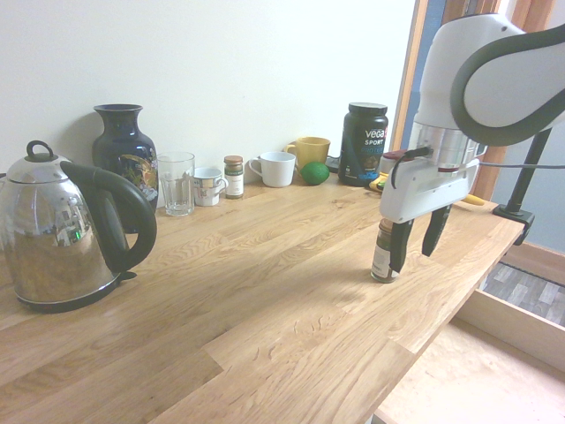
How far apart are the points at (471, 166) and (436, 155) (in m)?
0.115
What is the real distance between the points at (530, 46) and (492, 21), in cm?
12.1
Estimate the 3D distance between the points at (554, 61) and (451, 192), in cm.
25.4
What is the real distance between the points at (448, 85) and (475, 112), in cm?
10.9
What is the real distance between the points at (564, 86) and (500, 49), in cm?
6.3
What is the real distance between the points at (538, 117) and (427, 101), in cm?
16.3
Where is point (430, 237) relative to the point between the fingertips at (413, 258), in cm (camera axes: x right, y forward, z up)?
3.3, 1.1, 3.4
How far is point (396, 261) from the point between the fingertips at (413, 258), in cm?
5.1
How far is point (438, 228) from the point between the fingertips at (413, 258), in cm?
6.3
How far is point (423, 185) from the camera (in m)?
0.470
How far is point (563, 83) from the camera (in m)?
0.291
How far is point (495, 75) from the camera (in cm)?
31.5
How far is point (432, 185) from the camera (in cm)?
48.5
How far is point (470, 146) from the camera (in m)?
0.451
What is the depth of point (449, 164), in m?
0.472
